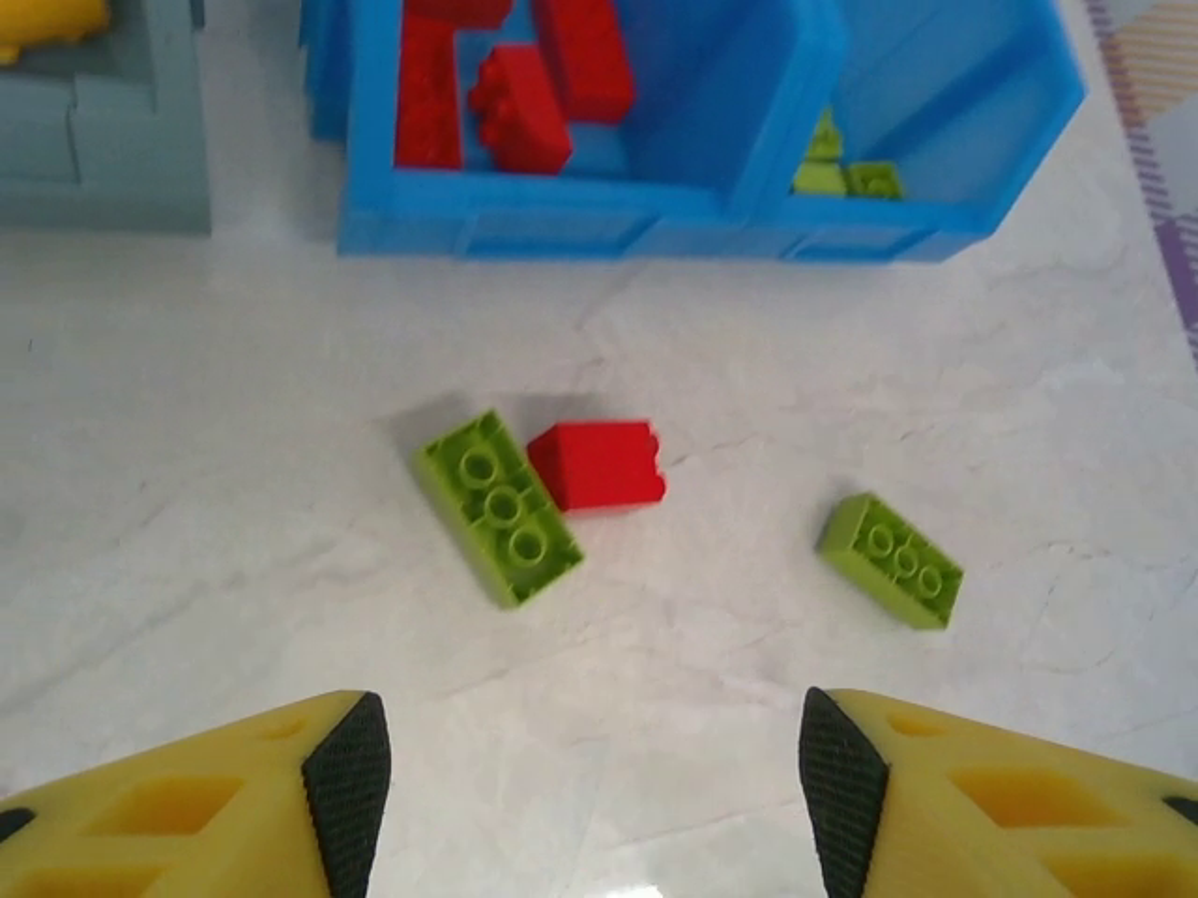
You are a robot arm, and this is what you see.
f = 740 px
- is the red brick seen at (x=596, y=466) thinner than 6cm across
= yep
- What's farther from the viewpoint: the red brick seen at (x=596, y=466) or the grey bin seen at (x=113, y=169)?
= red brick
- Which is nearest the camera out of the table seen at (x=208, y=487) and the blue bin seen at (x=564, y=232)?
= table
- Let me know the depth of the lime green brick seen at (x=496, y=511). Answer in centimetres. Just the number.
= 26.0
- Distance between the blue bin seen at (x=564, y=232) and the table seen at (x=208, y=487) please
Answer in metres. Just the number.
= 0.152
